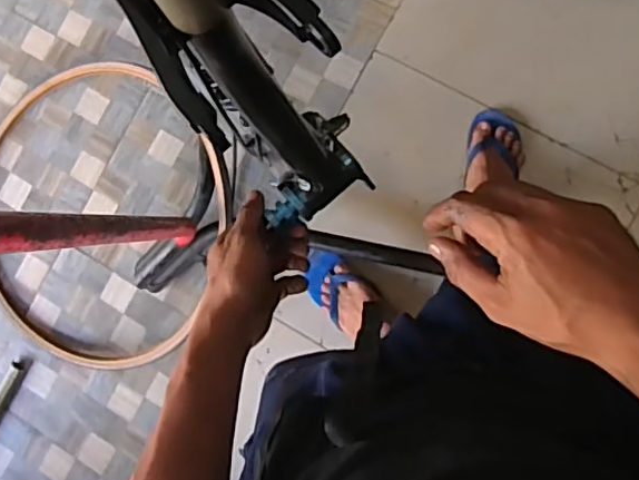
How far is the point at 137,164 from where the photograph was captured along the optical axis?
1.355 metres

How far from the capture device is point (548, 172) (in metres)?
1.328

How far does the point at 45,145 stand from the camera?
136.5 cm

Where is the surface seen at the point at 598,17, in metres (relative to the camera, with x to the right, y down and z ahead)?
(0.539, -0.449, 1.291)

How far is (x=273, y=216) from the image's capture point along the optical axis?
56.5 centimetres

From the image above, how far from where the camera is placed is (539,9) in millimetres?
1299

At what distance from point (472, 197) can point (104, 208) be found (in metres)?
1.117

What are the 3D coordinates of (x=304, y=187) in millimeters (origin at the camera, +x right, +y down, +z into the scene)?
(-17, -50, 560)

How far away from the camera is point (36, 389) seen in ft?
4.631

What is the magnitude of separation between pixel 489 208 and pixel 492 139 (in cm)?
92.6

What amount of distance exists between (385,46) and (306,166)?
90.5 centimetres

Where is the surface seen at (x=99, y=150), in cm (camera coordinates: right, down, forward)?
(-49.5, -20.3, 135.5)

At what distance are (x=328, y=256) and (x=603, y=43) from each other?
0.688 meters

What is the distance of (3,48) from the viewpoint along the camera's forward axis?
52.58 inches

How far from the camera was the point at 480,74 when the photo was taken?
4.441 ft

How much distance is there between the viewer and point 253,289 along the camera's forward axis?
0.545 meters
